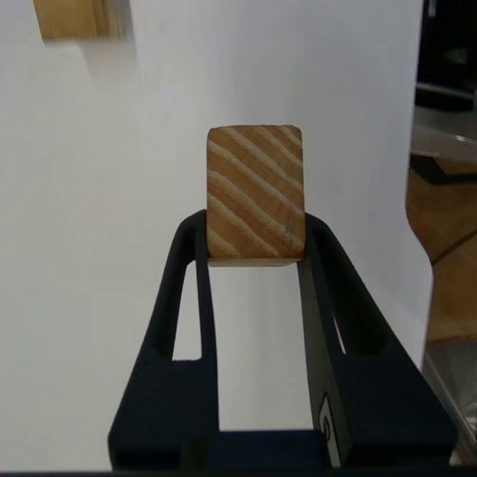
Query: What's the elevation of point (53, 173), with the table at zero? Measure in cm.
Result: 0.0 cm
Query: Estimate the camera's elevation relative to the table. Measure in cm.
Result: 27.0 cm
